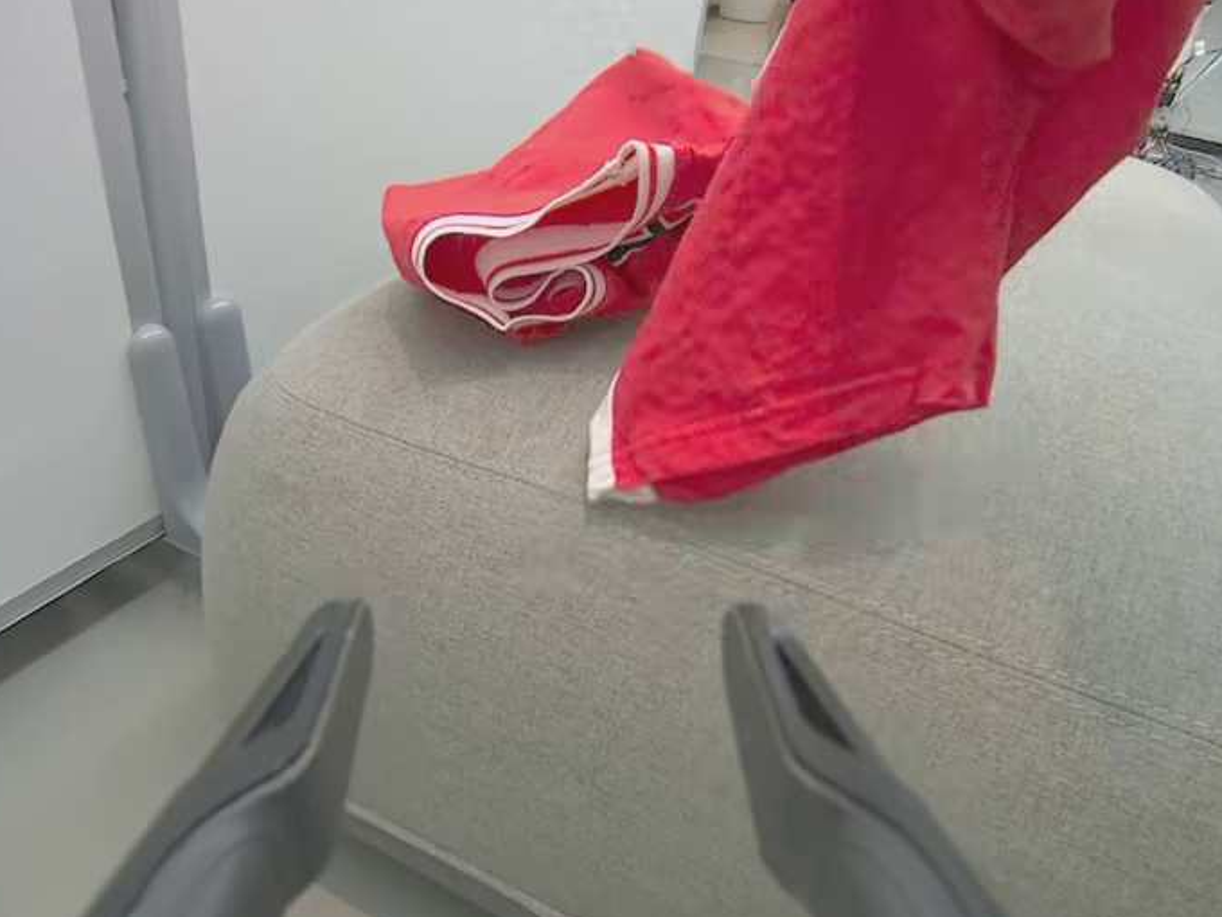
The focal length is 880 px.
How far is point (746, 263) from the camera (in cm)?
28.5
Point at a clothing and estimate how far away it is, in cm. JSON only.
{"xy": [956, 96], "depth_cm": 24.7}
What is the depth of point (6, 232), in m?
0.53
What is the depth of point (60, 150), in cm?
53.8
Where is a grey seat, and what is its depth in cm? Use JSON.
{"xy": [1084, 578], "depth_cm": 30.6}
